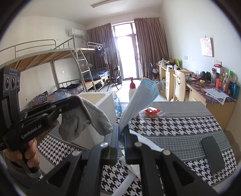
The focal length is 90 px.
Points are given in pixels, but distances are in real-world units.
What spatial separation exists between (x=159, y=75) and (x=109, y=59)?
2.13 m

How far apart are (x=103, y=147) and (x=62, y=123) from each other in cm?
10.8

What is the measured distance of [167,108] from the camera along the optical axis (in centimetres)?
48.0

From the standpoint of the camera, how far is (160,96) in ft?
7.41

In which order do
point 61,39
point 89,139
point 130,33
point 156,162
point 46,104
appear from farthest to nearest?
point 130,33
point 61,39
point 89,139
point 46,104
point 156,162

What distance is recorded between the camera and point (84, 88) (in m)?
2.12

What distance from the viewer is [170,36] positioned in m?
2.18

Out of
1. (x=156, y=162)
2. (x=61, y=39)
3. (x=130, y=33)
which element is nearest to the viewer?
(x=156, y=162)

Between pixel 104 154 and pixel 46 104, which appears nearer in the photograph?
pixel 104 154

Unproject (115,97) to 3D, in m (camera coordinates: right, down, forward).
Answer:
(-0.026, -0.027, 0.494)

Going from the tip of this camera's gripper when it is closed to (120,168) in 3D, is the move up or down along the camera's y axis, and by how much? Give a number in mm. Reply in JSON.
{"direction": "down", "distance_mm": 167}

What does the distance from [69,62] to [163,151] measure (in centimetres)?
350.0

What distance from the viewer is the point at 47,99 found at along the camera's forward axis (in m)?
1.14

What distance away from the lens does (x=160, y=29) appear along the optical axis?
101.05 inches

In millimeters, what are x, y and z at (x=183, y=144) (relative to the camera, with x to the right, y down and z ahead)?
(233, 153, 258)

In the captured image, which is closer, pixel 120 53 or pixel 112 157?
pixel 112 157

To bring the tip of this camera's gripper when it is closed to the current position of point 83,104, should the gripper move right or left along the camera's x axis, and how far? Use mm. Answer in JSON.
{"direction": "left", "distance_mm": 68}

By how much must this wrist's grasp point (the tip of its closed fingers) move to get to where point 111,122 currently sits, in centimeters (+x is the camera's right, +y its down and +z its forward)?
(-3.8, 4.3, 24.1)

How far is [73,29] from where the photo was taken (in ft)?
7.52

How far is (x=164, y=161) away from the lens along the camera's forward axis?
5.6 cm

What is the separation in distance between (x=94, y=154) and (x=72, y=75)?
3.43 m

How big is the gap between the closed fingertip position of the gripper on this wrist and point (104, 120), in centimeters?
8.3

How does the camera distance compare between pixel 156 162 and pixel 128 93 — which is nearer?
pixel 156 162

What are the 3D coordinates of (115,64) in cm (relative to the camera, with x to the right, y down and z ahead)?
(-21.5, -159.0, 366.8)

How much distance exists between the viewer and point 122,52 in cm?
357.0

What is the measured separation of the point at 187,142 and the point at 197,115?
21.3cm

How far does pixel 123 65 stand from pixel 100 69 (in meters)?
1.03
